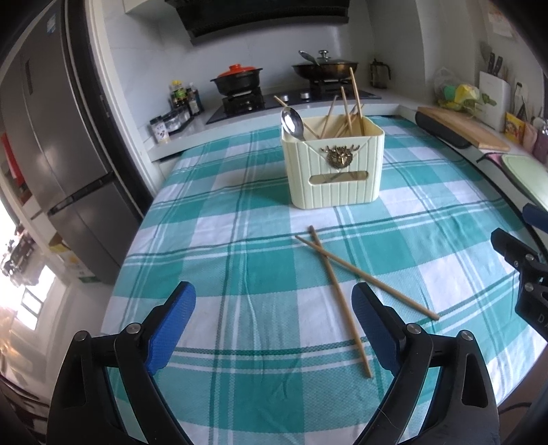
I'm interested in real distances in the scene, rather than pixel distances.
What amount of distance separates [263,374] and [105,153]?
35.46 inches

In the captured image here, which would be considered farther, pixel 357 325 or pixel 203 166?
pixel 203 166

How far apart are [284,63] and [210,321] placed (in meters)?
1.29

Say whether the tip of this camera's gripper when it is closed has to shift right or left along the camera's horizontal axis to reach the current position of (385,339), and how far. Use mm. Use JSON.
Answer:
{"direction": "right", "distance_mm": 47}

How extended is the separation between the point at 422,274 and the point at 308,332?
0.17 metres

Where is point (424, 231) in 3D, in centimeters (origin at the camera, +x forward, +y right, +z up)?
(27.1, 24.0, -0.8)

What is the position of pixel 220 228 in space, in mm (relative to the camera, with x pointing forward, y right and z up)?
(366, -91, -3)

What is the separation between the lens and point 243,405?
159 mm

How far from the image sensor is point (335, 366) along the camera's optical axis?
177mm

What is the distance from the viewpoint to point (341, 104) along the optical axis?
658 mm

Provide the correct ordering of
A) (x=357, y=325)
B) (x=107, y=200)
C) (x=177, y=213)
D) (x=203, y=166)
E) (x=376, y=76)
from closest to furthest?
(x=357, y=325), (x=177, y=213), (x=203, y=166), (x=107, y=200), (x=376, y=76)

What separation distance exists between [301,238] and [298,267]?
4.7 cm

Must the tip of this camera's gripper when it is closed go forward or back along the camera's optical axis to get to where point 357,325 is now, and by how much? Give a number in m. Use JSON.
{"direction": "forward", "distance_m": 0.072}

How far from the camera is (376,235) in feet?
0.95

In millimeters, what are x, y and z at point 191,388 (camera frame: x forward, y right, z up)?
(176, -92, -185)

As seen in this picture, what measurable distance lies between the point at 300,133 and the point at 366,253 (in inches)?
9.38

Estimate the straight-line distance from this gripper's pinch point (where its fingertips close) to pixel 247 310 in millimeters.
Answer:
138

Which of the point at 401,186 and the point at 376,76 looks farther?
the point at 376,76

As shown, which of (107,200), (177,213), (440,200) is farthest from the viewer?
(107,200)

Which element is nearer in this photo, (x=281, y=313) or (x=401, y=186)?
(x=281, y=313)

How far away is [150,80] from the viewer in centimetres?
70.1

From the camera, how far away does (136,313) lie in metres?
0.26

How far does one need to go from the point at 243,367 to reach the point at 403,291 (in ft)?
0.69

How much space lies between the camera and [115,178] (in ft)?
2.28

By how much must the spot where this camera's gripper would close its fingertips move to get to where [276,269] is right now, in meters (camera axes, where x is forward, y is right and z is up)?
(0.153, 0.006, -0.024)

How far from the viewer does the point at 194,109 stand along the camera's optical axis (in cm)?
99.6

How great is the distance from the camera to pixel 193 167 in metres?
0.60
